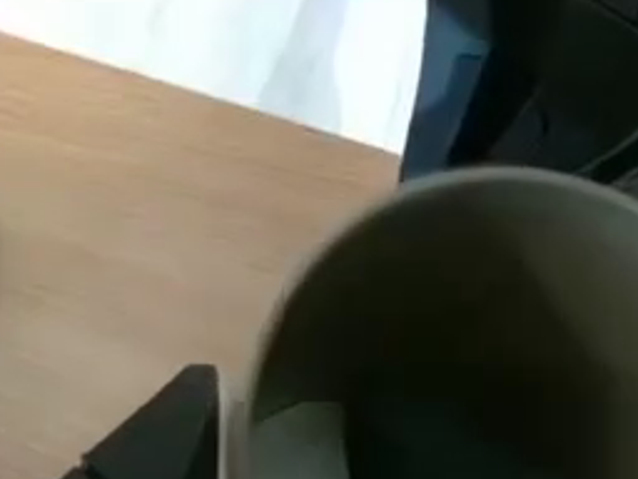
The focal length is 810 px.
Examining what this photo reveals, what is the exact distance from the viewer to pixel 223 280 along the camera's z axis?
0.251 meters

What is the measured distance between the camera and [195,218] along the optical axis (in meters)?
0.254

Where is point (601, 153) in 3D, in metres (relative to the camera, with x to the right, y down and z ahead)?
(0.050, -0.015, 0.153)

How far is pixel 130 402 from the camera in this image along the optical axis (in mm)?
232

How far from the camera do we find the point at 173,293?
0.808 ft

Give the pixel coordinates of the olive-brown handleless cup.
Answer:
(529, 425)

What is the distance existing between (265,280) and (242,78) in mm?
241

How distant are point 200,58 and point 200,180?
9.09 inches

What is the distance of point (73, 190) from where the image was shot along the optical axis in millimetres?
249

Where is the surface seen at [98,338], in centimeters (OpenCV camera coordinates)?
(-6.7, 3.0, 23.7)

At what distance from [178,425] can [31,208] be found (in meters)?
0.179

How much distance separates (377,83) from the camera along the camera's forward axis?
19.08 inches

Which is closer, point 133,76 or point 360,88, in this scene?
point 133,76

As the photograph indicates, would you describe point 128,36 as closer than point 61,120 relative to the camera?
No

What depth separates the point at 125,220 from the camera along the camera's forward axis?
250mm

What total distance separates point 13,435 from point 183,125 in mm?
109

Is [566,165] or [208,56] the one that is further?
[208,56]

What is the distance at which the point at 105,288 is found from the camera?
0.243 m
